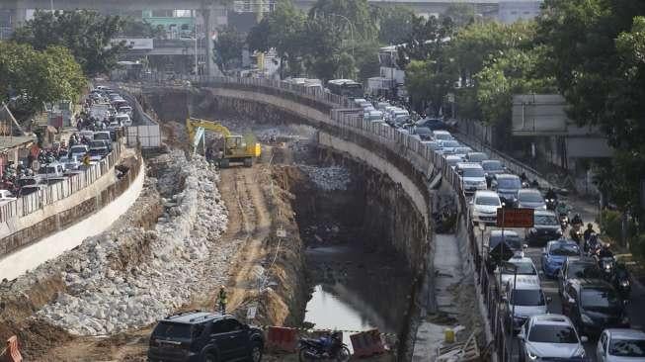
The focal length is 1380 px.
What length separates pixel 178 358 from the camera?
30.8 metres

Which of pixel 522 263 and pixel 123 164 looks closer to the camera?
pixel 522 263

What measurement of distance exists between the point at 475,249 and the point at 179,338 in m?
14.1

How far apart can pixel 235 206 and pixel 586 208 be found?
850 inches

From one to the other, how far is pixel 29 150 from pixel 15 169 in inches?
301

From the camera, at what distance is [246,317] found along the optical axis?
41.0 metres

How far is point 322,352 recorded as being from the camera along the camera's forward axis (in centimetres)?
3331

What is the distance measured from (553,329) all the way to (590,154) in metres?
13.4

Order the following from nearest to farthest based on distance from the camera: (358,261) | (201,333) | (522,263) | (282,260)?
(201,333) → (522,263) → (282,260) → (358,261)

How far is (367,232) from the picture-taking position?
77.8 metres

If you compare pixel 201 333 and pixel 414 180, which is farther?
pixel 414 180

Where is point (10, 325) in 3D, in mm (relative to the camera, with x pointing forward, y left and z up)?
(37312, 8437, -3912)

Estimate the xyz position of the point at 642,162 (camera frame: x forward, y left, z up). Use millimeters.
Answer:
(33281, -7716, 441)

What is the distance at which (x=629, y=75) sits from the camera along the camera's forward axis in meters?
35.9

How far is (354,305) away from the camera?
57.5m

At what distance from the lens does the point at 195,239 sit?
197 feet

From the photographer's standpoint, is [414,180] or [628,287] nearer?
[628,287]

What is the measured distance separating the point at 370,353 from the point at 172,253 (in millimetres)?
21667

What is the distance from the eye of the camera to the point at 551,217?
1914 inches

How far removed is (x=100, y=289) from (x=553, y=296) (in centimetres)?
1476

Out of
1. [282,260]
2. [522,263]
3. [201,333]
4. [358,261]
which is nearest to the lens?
[201,333]

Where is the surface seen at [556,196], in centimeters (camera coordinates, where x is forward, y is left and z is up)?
(5912, -1003, -66)

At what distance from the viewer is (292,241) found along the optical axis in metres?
62.4
